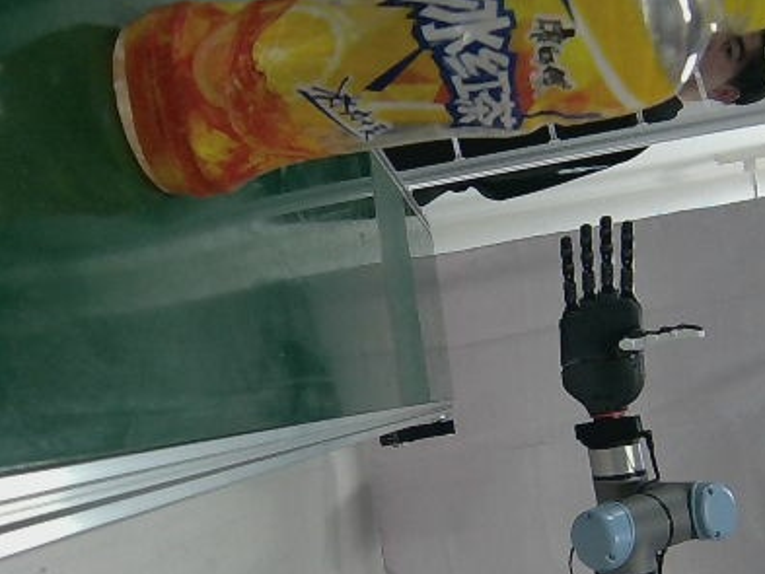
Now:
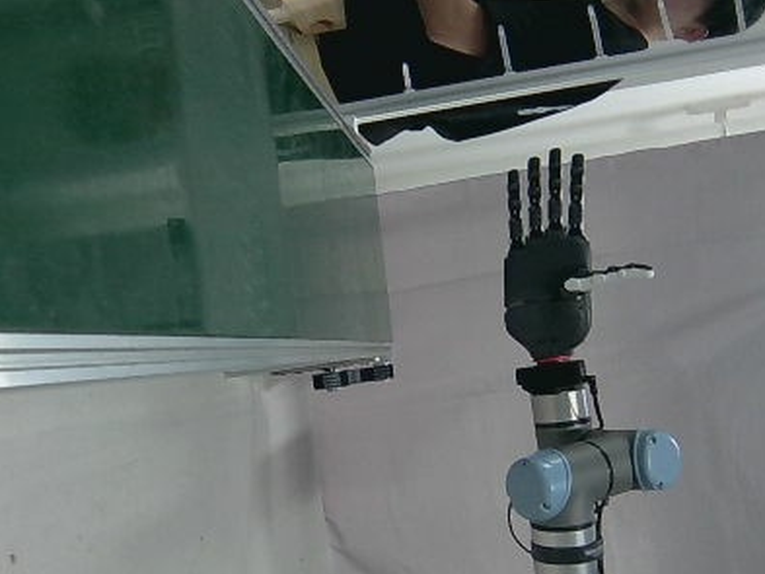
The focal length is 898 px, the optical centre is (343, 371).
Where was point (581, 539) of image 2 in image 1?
out of view
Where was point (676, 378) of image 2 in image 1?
[724, 429]
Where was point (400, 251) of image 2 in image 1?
[453, 311]
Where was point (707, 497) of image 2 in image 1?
[758, 544]
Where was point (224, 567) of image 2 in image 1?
out of view
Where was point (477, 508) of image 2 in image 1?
[534, 557]
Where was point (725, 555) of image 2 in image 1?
out of view
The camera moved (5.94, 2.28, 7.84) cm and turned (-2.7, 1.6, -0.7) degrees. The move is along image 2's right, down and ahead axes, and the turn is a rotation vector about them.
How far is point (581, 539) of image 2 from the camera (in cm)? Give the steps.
In image 1: out of view, so can't triangulate
Depth ≈ 103.9 cm
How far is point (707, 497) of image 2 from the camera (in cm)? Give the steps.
In image 1: (758, 544)
Lens distortion: small
With the camera's turn undone = (758, 544) rotated by (2.7, -1.6, 0.7) degrees = (723, 503)
Shift in x = 723 - 707 = 16 px
Pixels from centre = 723 - 343 = 380 px
Depth = (focal length · move right - pixels from centre · move ahead) / shift = (898 · 5.94 - 380 · 7.84) / 16 = (5334.12 - 2979.2) / 16 = 2354.92 / 16 = 147.2 cm
